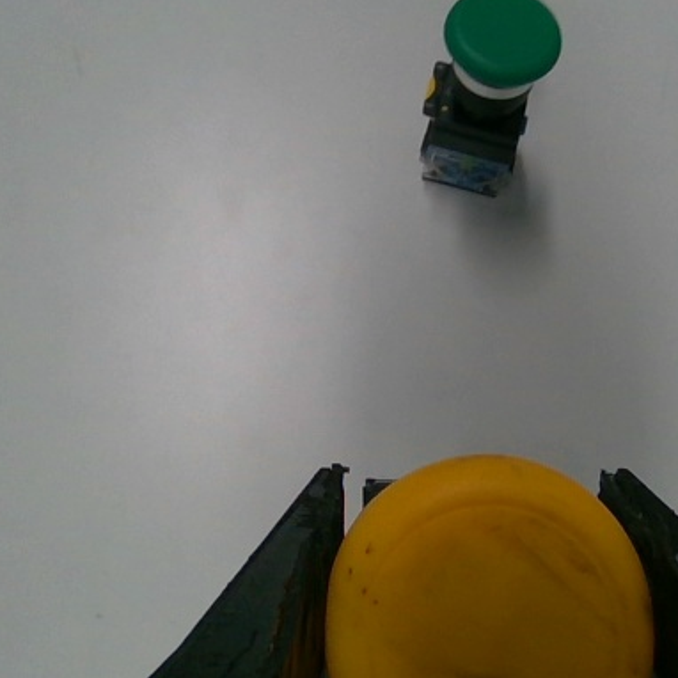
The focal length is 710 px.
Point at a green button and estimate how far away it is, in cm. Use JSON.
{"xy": [501, 34], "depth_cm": 21.9}
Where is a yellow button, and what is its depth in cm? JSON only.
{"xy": [490, 627], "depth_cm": 7.4}
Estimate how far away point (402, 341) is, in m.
0.257
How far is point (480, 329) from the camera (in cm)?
26.1
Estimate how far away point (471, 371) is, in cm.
25.6
